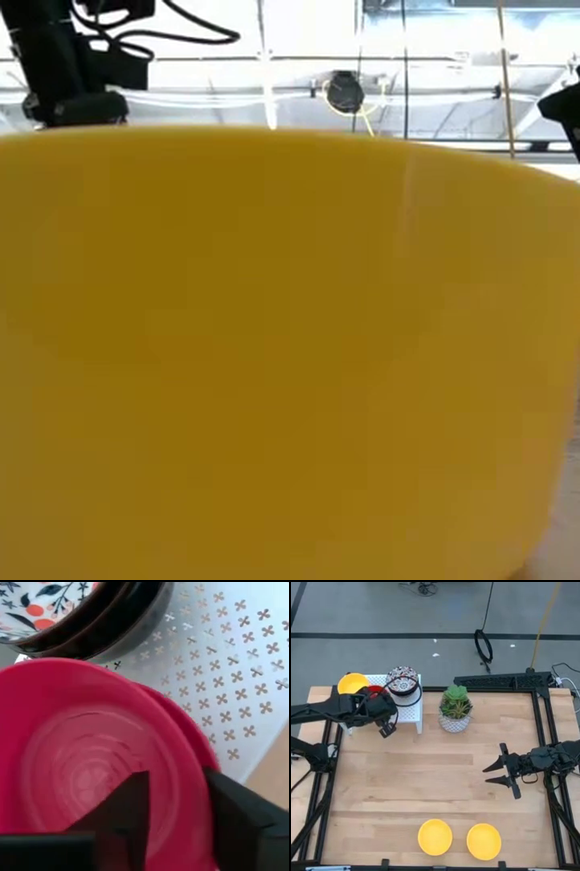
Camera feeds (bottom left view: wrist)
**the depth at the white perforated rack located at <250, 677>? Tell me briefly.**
Looks like 14.9 centimeters.

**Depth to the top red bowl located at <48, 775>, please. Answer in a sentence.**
I'd say 12.3 centimeters.

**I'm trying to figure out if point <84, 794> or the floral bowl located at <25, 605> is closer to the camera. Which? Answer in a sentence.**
Pretty sure it's point <84, 794>.

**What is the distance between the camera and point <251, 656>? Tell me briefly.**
Maybe 15.1 centimeters.

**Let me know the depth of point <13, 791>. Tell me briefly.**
Close to 12.2 centimeters.

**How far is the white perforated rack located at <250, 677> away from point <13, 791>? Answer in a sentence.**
That's roughly 13.9 centimeters.

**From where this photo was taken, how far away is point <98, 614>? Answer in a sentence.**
It's 11.4 centimeters away.

